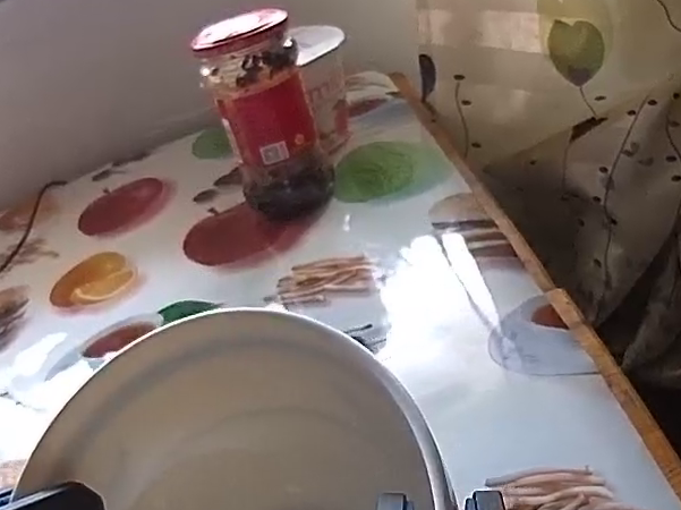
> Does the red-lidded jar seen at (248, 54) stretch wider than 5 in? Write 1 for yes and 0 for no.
0
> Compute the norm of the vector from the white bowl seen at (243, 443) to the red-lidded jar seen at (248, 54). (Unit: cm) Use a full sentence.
The segment joining the white bowl seen at (243, 443) and the red-lidded jar seen at (248, 54) has a length of 31.6 cm.
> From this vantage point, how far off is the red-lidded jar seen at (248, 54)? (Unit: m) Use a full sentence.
The red-lidded jar seen at (248, 54) lies at roughly 0.396 m from the camera.
